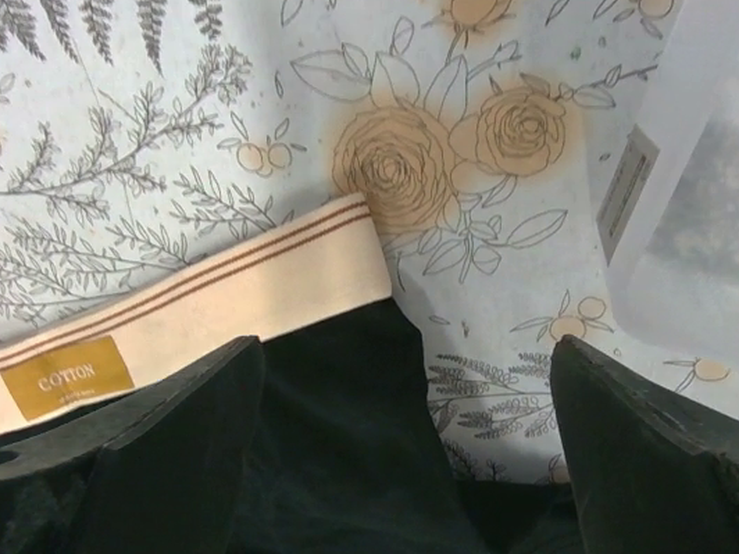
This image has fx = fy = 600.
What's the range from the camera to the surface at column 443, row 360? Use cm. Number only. 21
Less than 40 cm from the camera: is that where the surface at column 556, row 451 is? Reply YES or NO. YES.
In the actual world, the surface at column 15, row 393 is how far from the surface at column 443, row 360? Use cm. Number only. 18
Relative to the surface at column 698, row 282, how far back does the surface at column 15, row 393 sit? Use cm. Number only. 8
